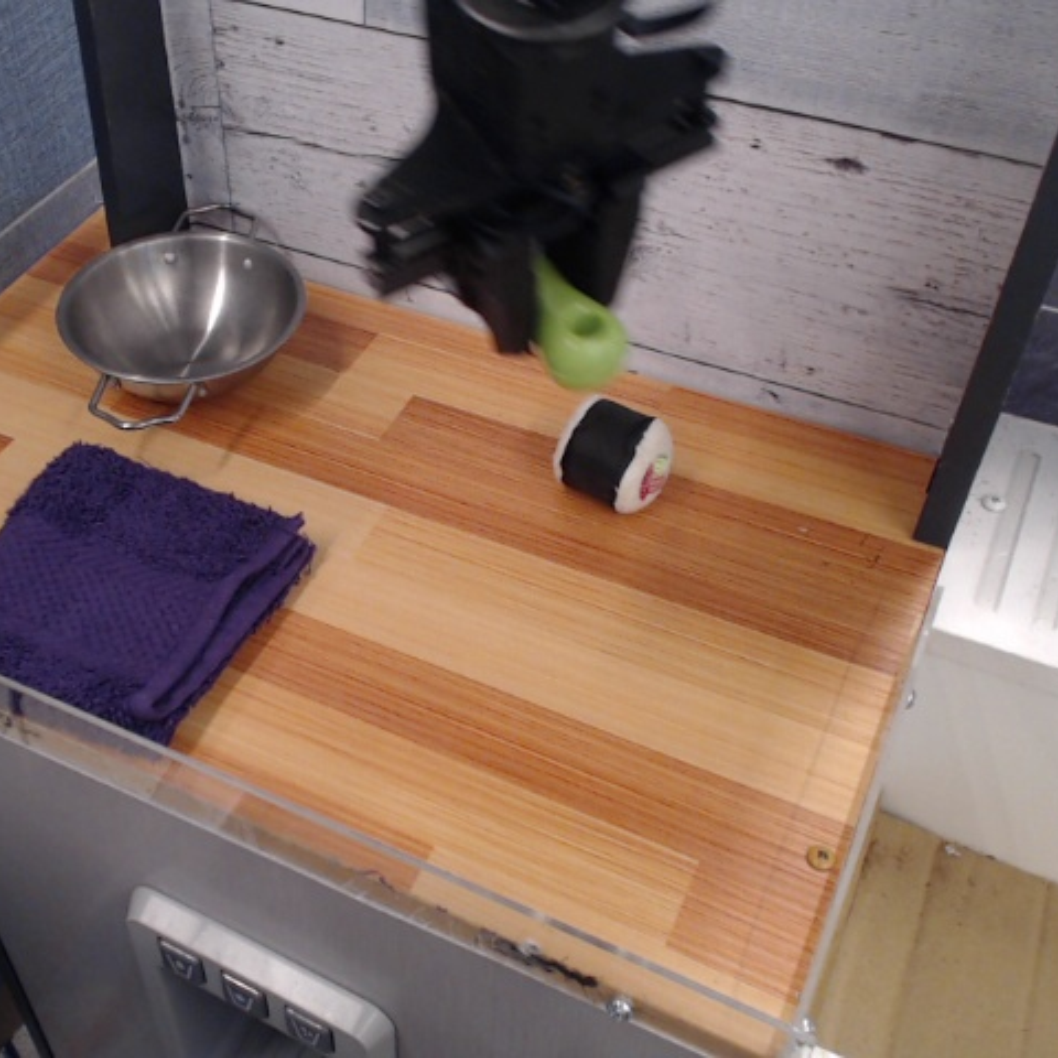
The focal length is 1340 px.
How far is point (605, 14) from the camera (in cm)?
28.6
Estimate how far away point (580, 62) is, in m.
0.304
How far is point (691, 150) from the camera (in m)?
0.359
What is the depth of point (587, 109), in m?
0.317
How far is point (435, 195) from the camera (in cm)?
32.5
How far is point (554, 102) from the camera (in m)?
0.310
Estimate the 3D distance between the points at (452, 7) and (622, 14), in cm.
4.4
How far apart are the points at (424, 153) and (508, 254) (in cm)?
3.3
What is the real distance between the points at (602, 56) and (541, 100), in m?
0.017
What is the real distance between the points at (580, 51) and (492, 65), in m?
0.020
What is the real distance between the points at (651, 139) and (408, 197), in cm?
7.3
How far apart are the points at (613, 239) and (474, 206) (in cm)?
4.3
